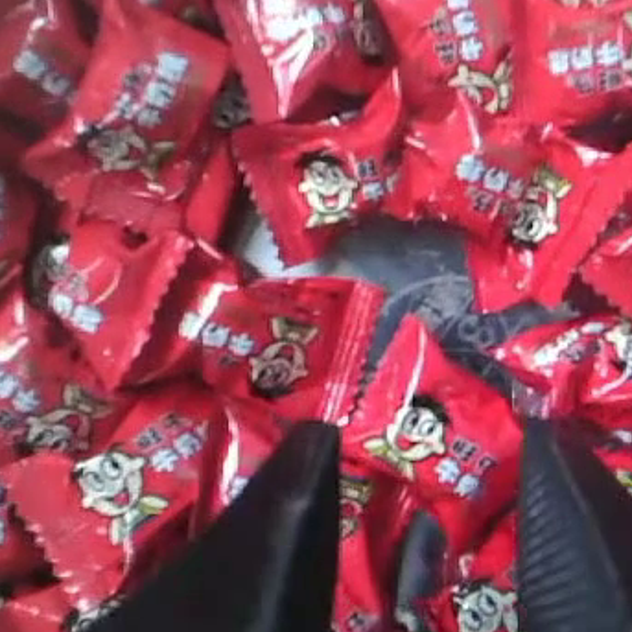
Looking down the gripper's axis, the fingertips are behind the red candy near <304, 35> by 2.4 inches.
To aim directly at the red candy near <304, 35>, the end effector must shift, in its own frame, up.
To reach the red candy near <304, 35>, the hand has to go left.
